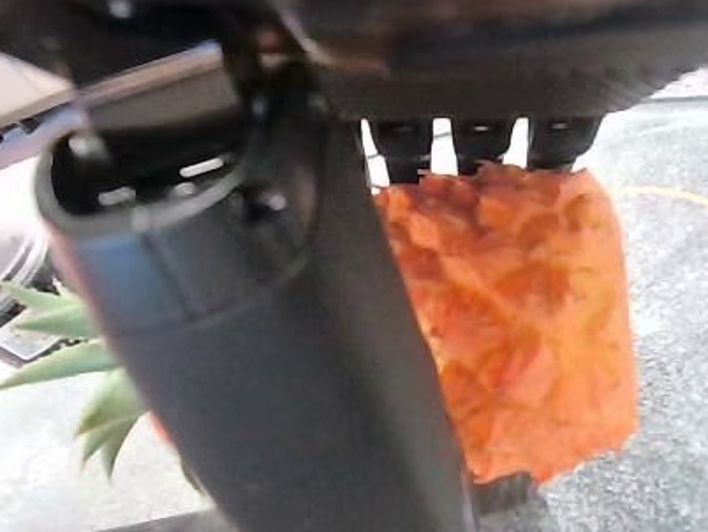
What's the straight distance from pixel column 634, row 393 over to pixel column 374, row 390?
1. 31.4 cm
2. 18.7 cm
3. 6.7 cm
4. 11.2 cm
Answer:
3.
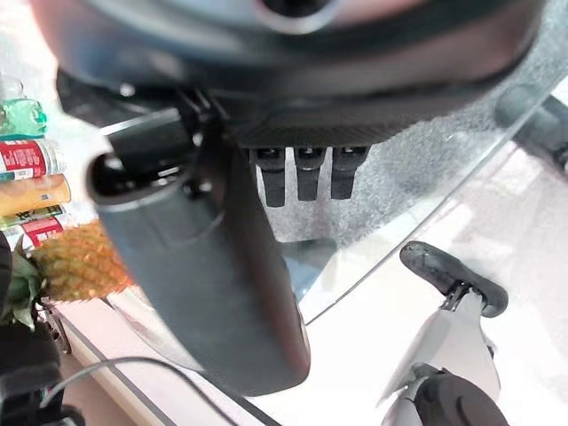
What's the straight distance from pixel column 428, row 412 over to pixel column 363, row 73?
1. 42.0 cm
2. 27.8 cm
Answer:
2.
